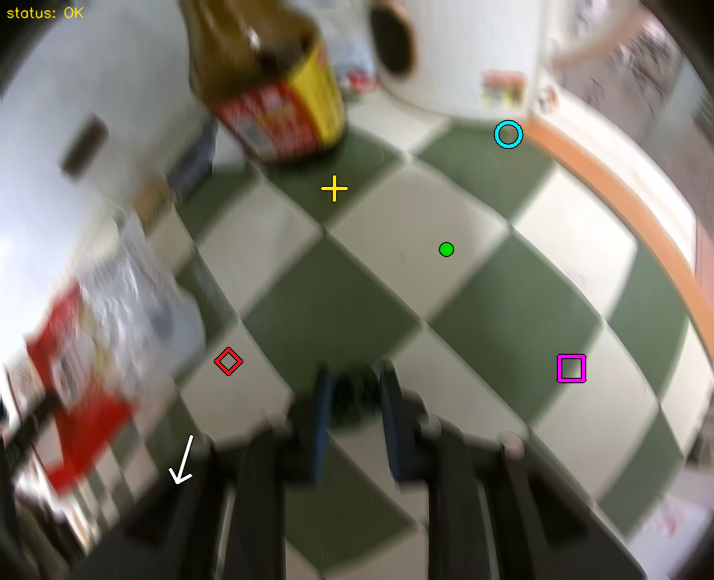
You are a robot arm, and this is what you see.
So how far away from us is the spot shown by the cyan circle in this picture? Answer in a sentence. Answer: The depth of the spot shown by the cyan circle is 126mm.
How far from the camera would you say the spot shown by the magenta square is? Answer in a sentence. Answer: Looking through the camera, the spot shown by the magenta square is about 92mm away.
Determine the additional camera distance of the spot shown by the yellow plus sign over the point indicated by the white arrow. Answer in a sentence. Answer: The spot shown by the yellow plus sign is more remote from the camera than the point indicated by the white arrow by 94mm.
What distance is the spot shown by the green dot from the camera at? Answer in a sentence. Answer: The photo places the spot shown by the green dot at a depth of 119mm.
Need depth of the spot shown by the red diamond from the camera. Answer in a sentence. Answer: The estimated depth of the spot shown by the red diamond from the camera is 133mm.
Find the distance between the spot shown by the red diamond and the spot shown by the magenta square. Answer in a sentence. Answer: In the real scene, the spot shown by the red diamond and the spot shown by the magenta square are separated by 169mm, point to point.
